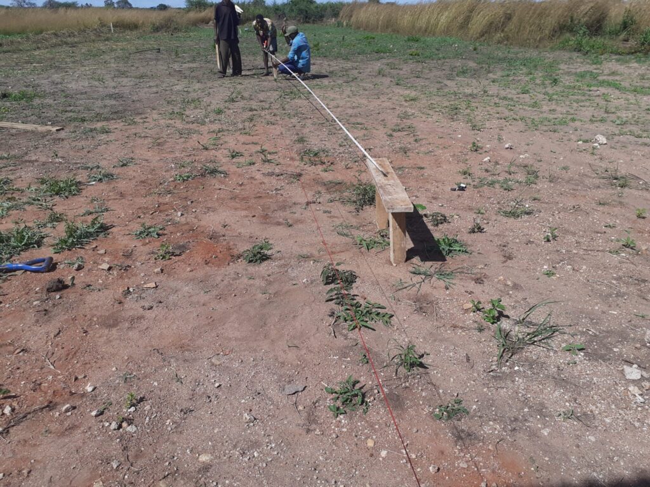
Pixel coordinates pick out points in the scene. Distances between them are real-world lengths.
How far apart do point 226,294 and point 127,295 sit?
2.24 feet

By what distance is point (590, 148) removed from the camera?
19.9 ft

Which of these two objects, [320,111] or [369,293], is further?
[320,111]

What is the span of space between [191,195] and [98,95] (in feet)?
20.2

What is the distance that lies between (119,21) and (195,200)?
25.6 meters

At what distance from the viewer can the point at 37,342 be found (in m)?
2.82

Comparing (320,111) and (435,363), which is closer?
(435,363)

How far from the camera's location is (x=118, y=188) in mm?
5051

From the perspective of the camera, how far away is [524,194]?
486cm

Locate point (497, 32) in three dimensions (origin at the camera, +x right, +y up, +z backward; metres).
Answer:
(6.28, 7.71, -17.36)

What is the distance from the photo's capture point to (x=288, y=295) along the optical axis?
3.26 metres

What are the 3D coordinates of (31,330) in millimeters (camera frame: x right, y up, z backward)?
(-1797, -534, -2916)

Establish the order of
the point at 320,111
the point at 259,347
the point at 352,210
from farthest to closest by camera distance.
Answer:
the point at 320,111 > the point at 352,210 > the point at 259,347

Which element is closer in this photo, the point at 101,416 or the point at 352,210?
the point at 101,416

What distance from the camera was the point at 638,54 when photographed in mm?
12523

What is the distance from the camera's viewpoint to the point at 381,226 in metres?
4.10

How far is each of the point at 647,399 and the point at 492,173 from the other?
3.41m

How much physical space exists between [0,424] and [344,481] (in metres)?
1.67

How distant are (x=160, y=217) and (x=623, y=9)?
16373mm

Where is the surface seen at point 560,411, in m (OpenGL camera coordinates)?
(1.17, -0.83, -2.37)

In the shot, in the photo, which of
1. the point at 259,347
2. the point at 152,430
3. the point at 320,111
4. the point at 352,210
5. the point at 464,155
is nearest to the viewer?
the point at 152,430

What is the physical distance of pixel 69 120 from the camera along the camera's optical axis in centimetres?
762

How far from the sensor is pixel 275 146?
6402 millimetres
